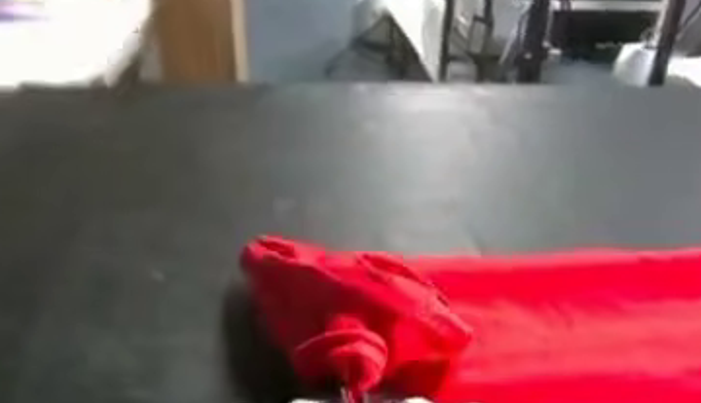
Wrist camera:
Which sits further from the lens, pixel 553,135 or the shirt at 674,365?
pixel 553,135
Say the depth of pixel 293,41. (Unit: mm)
3896
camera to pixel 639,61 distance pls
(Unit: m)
2.816
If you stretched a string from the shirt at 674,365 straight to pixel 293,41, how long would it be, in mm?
3832
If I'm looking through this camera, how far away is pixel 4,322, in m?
0.260
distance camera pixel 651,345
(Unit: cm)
24.3
